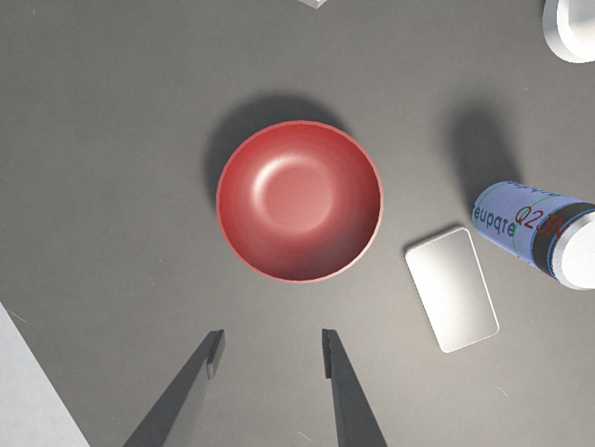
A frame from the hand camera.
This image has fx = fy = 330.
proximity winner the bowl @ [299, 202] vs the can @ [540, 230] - the can
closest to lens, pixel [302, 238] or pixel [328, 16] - pixel [328, 16]
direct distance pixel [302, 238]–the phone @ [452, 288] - 18.6 cm
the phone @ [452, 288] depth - 37.9 cm
